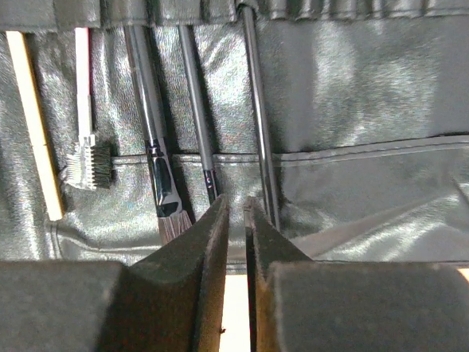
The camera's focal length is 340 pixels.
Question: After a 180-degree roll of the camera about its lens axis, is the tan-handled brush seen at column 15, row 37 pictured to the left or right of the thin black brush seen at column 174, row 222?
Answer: right

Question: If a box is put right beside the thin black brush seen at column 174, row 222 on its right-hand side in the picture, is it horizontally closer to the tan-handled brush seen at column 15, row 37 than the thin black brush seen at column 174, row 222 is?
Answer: no

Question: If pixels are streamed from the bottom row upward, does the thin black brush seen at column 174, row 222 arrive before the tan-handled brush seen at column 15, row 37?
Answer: yes

